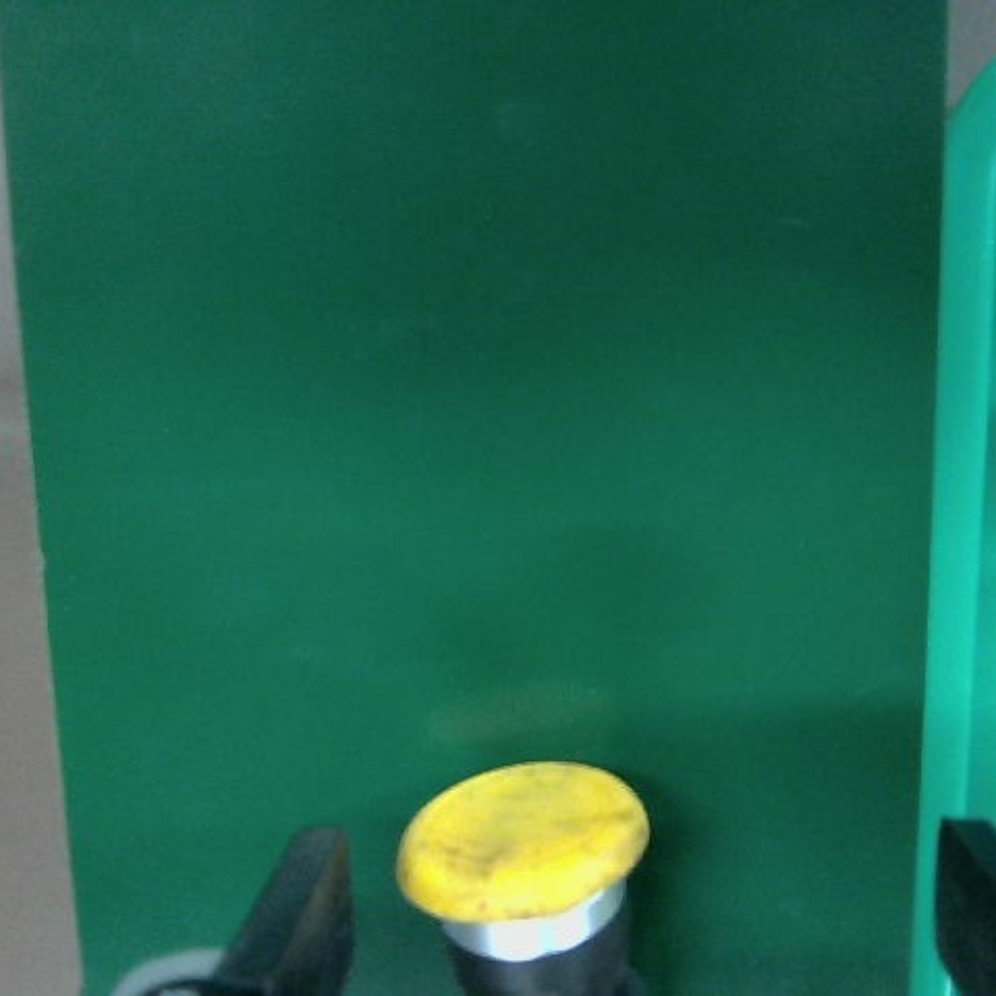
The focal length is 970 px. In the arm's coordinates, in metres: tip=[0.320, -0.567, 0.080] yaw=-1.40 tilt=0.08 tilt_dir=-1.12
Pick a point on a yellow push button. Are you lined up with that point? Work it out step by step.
Yellow push button: at (521, 841)
Spot straight below the gripper: (637, 845)
Error right in the image ≈ -0.019 m
Error up in the image ≈ 0.006 m
Image right, in the arm's axes = (cos(yaw), sin(yaw)) = (cos(-1.40), sin(-1.40)) = (0.170, -0.985)
Image up, in the arm's axes = (-sin(yaw), cos(yaw)) = (0.985, 0.170)
Move = error right * image right + error up * image up = -0.019 * (0.170, -0.985) + 0.006 * (0.985, 0.170) = (0.003, 0.020) m
Goal = tip + move = (0.320, -0.567) + (0.003, 0.020) = (0.323, -0.547) m
Length of the move = sqrt(0.003^2 + 0.020^2) = 0.02022 m
Lined up (within 0.02 m)? 0.02022 >= 0.02, so no
